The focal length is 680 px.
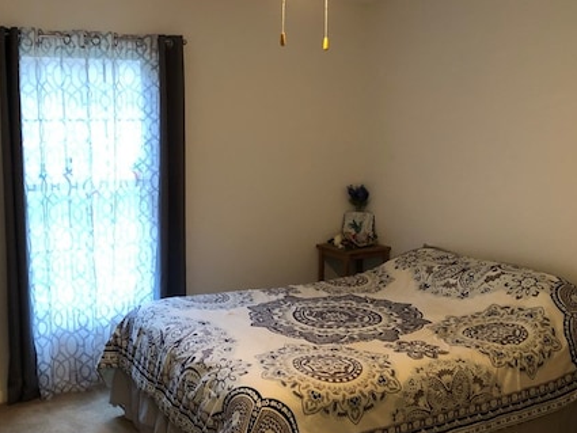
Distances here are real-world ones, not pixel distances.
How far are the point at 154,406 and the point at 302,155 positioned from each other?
2.12 meters

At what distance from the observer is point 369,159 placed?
4920 millimetres

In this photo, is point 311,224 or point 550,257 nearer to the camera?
point 550,257

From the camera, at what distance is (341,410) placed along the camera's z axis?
2531 millimetres

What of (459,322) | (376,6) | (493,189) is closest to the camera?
(459,322)

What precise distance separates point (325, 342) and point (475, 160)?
5.61 ft

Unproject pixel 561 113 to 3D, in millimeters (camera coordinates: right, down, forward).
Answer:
(1435, -543, 3654)

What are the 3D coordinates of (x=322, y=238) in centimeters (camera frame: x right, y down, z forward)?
(24, 16, 486)

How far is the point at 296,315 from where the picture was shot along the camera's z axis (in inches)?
136

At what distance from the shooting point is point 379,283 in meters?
4.11

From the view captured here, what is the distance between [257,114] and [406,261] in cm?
135

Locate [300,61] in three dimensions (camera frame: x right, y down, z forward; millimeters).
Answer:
(80, -1043, 4598)

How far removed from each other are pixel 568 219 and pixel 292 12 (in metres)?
2.16

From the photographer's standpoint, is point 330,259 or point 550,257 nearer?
point 550,257

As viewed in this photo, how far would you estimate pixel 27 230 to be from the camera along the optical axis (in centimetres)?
370

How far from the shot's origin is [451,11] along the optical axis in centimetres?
420

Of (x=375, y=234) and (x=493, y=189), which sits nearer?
(x=493, y=189)

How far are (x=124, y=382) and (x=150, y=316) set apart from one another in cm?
46

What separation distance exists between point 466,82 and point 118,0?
83.4 inches

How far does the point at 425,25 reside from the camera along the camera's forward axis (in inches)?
173

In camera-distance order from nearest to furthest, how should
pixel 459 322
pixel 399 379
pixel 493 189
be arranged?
pixel 399 379, pixel 459 322, pixel 493 189

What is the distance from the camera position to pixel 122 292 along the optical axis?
13.4 feet

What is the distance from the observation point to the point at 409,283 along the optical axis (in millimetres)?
4022
